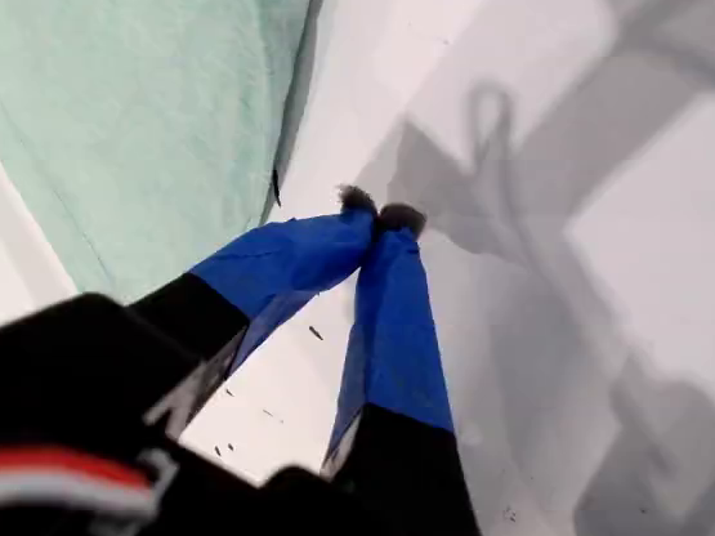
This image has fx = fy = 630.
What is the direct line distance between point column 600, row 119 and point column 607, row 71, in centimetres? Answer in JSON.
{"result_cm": 1.1}
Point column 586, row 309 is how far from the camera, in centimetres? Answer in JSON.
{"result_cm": 16.9}
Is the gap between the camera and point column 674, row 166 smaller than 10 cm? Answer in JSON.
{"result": false}
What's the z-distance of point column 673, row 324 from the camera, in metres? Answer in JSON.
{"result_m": 0.156}
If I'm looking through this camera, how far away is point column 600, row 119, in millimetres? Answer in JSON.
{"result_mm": 149}
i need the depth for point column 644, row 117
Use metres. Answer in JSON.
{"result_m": 0.143}
